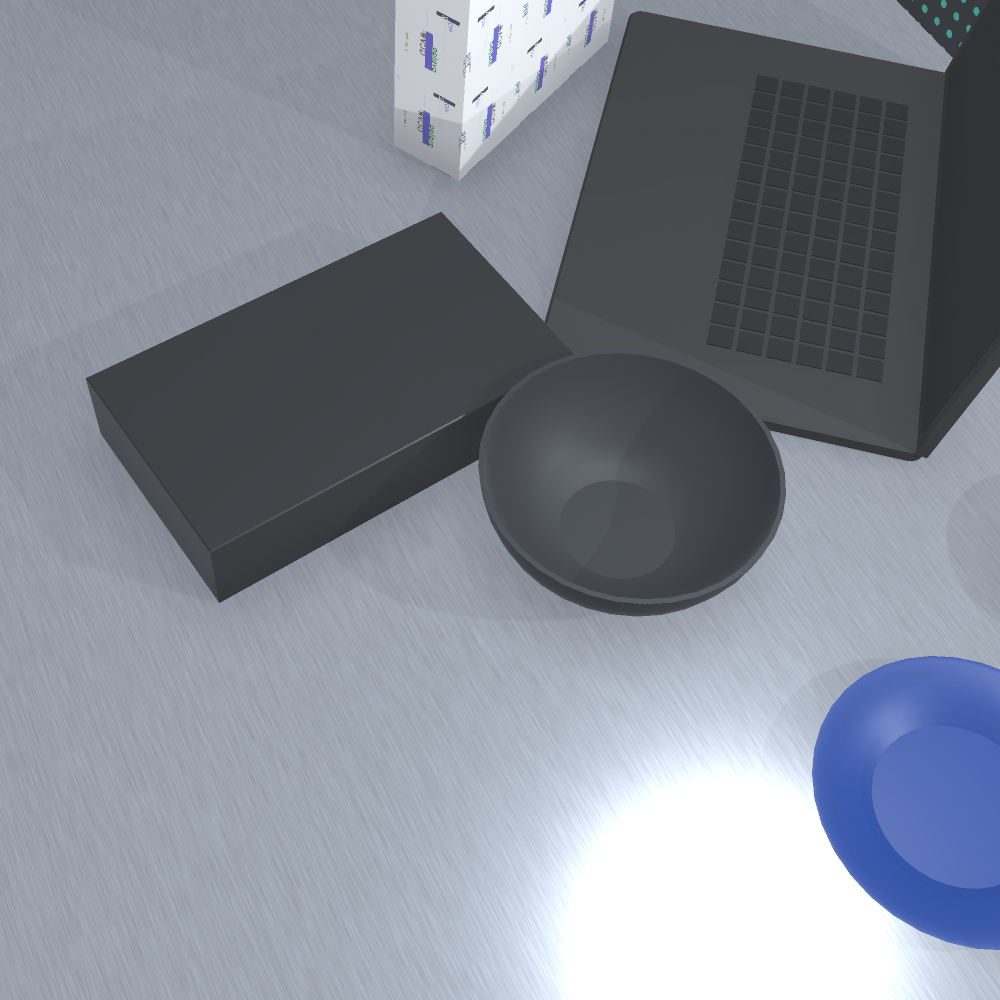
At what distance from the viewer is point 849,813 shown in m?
0.734

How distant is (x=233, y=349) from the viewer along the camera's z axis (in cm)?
81.9

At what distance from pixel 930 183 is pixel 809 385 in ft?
0.697

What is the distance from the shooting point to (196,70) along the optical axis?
3.367ft

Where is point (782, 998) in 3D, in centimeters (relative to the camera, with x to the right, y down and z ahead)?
(13.6, 24.0, 69.2)

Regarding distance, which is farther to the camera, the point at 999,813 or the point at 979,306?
the point at 979,306

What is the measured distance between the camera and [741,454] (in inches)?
32.33

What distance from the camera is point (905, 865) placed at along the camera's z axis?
28.64 inches

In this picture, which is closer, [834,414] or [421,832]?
[421,832]

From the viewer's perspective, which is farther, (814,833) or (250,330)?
(250,330)

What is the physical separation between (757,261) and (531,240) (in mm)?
149

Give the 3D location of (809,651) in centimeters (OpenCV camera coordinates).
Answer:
(17.2, 8.4, 79.9)

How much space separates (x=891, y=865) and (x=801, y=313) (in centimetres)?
36.2

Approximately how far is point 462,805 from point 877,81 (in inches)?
24.97

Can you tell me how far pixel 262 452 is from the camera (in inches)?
30.76

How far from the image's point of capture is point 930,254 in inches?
37.75

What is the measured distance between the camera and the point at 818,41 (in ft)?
3.585

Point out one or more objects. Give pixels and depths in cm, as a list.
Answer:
- laptop [797, 228]: 96.2 cm
